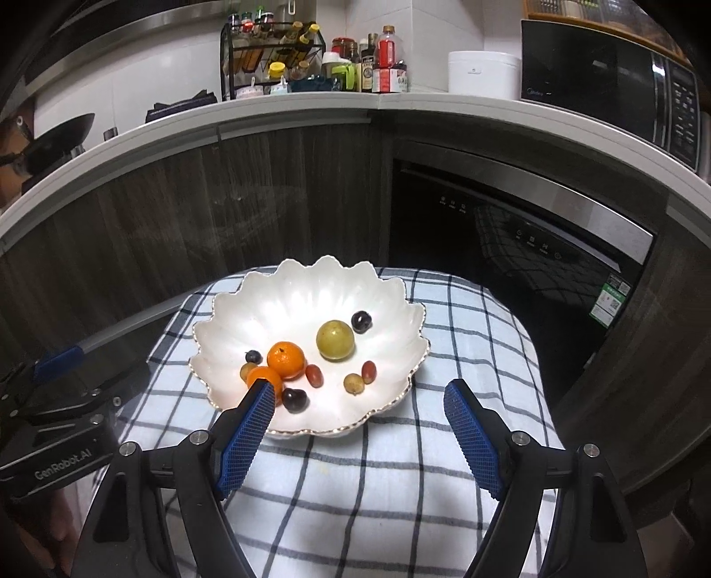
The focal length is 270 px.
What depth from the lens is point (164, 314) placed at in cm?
52.9

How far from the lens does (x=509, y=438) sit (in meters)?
0.071

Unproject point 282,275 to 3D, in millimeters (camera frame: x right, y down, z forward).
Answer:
(-118, -48, 408)

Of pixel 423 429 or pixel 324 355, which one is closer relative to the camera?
pixel 423 429

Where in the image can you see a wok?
(58, 138)

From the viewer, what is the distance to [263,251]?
0.611 metres

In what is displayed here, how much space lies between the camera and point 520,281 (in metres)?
0.456

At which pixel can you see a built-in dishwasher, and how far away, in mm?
(511,231), 430 mm

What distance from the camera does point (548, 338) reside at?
434 millimetres

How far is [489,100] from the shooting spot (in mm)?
313

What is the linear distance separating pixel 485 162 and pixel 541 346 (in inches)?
14.43

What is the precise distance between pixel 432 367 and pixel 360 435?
12.9 cm

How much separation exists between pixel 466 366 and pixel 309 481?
0.779ft

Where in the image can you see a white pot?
(483, 74)

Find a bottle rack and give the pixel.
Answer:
[271,58]

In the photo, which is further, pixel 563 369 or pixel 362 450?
pixel 563 369

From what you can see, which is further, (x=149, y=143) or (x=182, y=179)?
(x=182, y=179)

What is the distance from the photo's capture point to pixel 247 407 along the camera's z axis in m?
0.092

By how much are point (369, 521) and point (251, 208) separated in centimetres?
58.5

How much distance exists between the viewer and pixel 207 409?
28.3 cm

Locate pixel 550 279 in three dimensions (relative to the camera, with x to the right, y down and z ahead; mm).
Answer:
(335, -47, 394)

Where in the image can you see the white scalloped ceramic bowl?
(311, 307)

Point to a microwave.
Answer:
[600, 80]
